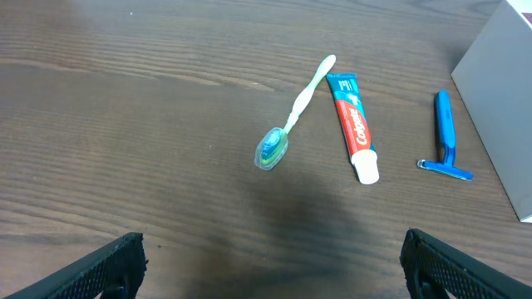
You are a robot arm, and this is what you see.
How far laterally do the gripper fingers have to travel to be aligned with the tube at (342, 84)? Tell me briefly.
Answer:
It comes to 8.2 centimetres to the right.
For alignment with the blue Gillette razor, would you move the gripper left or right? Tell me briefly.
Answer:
Right.
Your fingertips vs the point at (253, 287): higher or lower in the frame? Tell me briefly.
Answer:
The fingertips are higher in the frame.
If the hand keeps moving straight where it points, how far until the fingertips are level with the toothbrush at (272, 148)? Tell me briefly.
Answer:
14.0 centimetres ahead.
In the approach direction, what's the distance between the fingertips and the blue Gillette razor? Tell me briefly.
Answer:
Roughly 13.4 centimetres ahead of the tips.
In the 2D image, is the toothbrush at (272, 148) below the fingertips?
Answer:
No.
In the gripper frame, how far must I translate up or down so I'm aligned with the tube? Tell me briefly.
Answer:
0.7 centimetres up in the wrist view.
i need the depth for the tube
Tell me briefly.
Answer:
Somewhere near 29.3 centimetres.
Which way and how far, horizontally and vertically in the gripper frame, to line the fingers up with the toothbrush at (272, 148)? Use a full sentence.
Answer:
It's 0.4 centimetres to the right and 2.9 centimetres down in the gripper's frame.
